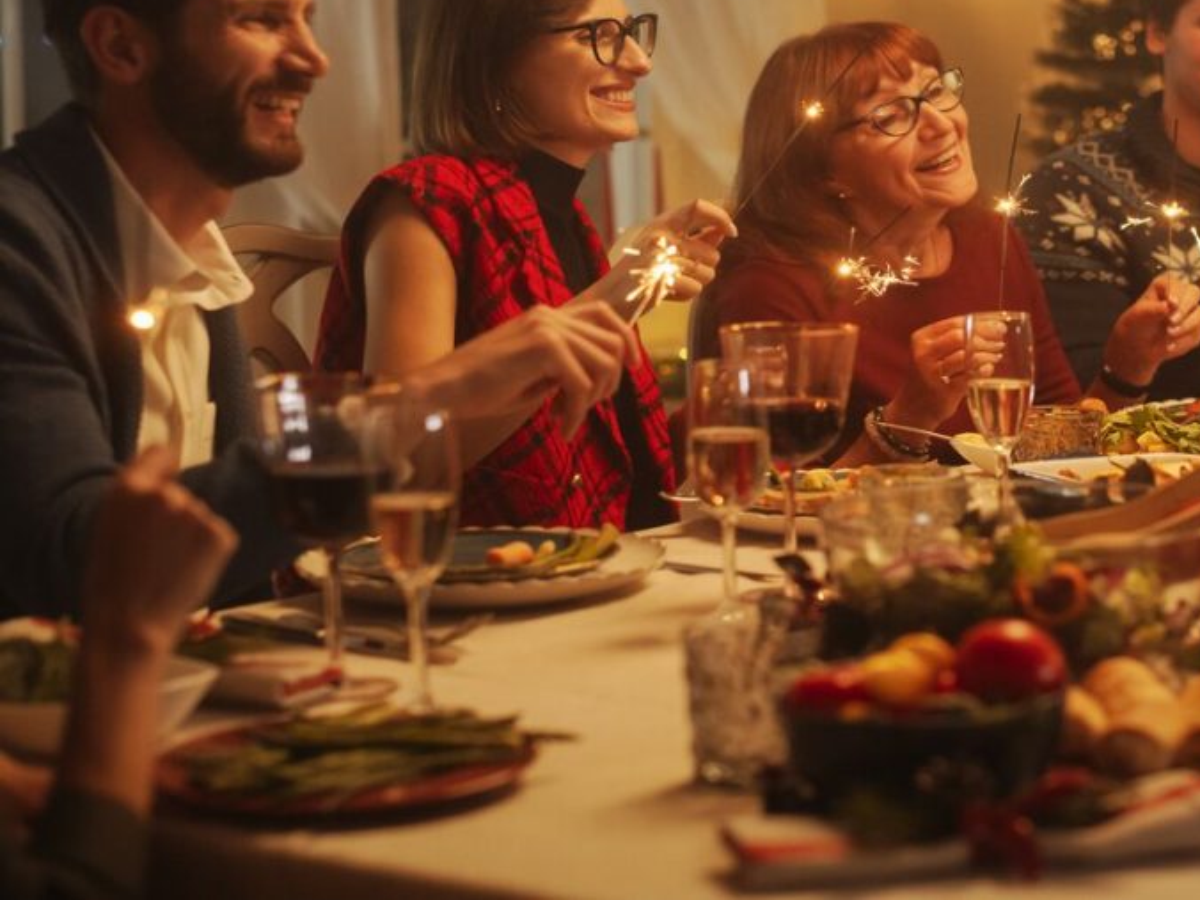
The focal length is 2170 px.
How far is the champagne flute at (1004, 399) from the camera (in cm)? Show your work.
Edges: (1000, 310), (1004, 512)
Real size ~ 20.2 cm
Apparent size = sqrt((1004 - 1000)**2 + (512 - 310)**2) = 202 px
Distance from the camera = focal length * real size / apparent size = 2170 * 20.2 / 202 = 217.0 cm
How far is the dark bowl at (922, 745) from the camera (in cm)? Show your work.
Edges: (787, 757), (1057, 746)
Real size ~ 15.2 cm
Apparent size = sqrt((1057 - 787)**2 + (757 - 746)**2) = 270 px
Distance from the camera = focal length * real size / apparent size = 2170 * 15.2 / 270 = 122.2 cm
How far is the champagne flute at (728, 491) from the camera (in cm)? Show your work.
Edges: (726, 364), (726, 602)
Real size ~ 19.2 cm
Apparent size = 602 - 364 = 238 px
Distance from the camera = focal length * real size / apparent size = 2170 * 19.2 / 238 = 175.1 cm
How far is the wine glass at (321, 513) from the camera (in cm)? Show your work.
Edges: (314, 374), (334, 661)
Real size ~ 20.2 cm
Apparent size = sqrt((334 - 314)**2 + (661 - 374)**2) = 288 px
Distance from the camera = focal length * real size / apparent size = 2170 * 20.2 / 288 = 152.2 cm
